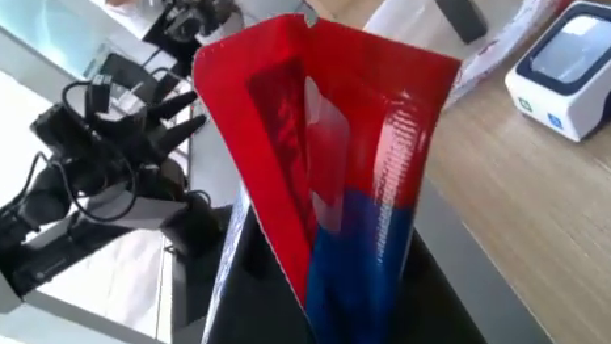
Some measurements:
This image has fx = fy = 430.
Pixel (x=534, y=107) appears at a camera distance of 18.5 in.
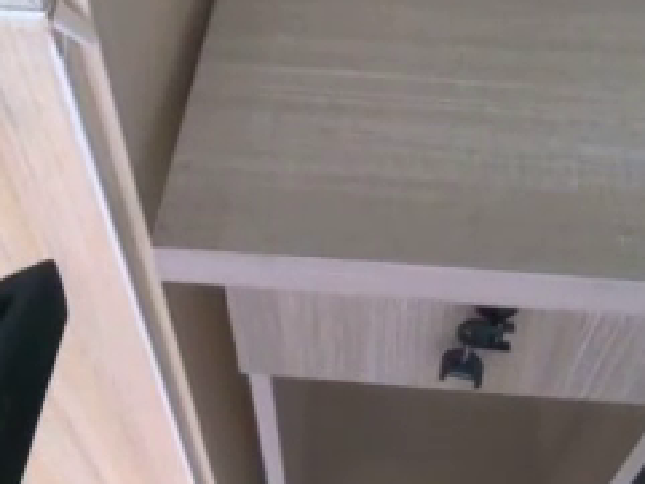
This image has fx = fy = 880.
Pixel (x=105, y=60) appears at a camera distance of 15.7 in.
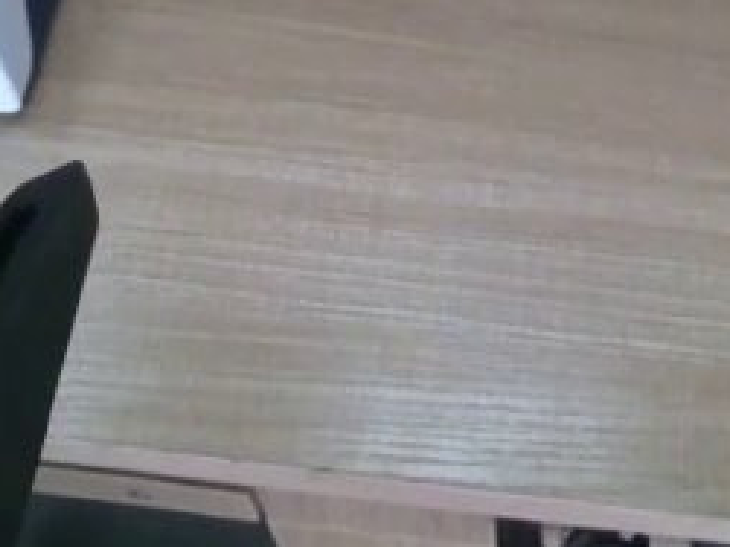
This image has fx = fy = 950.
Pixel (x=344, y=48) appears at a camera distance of 17.1 in.
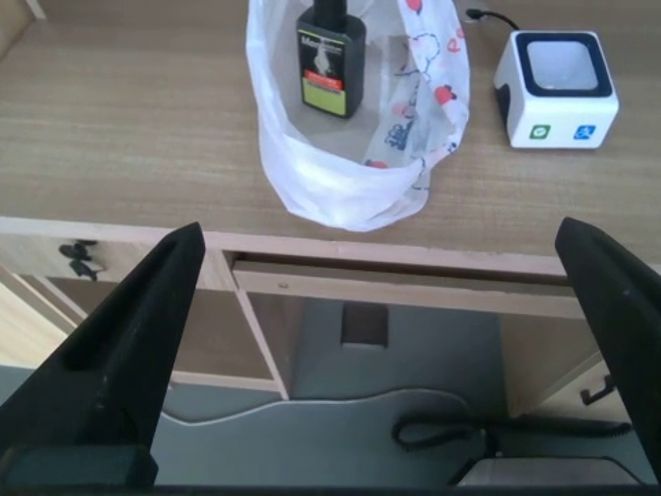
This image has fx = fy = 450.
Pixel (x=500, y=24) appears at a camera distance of 23.6 in.
